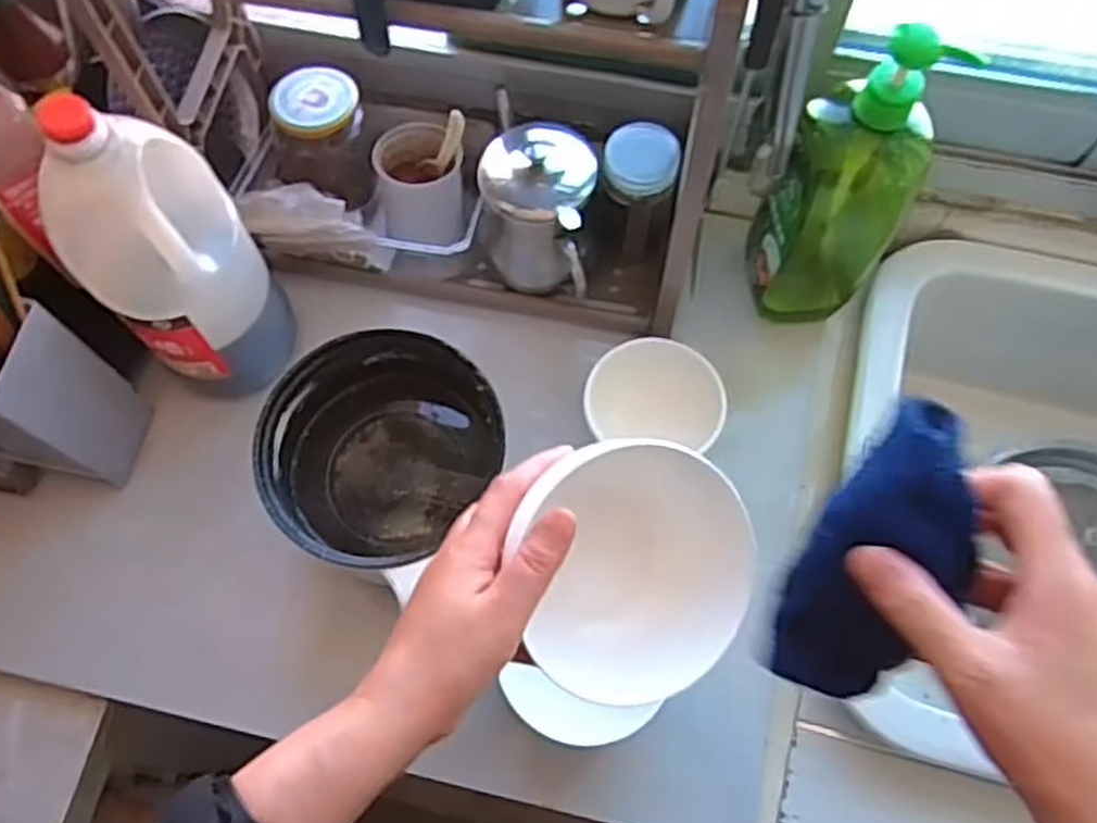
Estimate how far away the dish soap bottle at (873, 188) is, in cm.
62.9
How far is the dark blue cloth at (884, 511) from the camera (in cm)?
34.1
